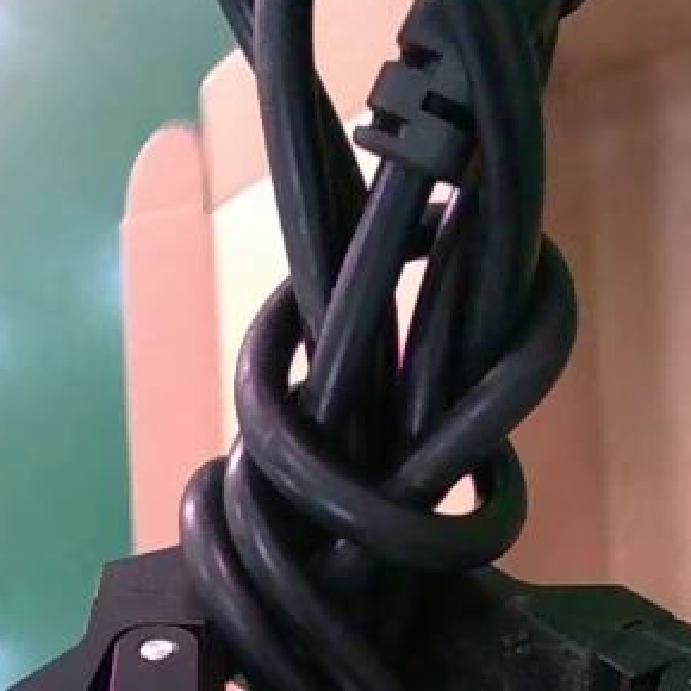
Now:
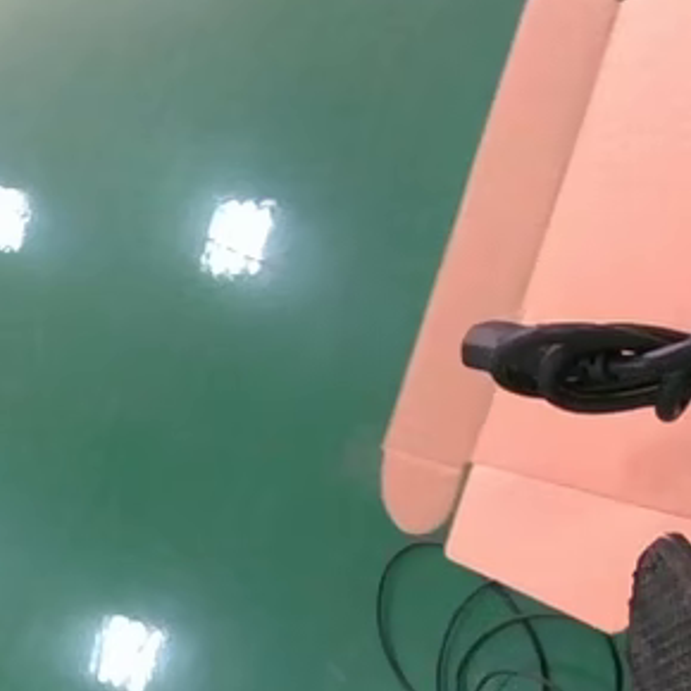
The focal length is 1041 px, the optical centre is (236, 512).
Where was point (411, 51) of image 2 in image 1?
hidden
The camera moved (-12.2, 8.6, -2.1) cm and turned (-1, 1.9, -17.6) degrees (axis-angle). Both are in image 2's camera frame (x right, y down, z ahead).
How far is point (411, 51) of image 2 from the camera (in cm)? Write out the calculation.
Match in image 1: hidden, so can't triangulate
Estimated depth ≈ 136.1 cm
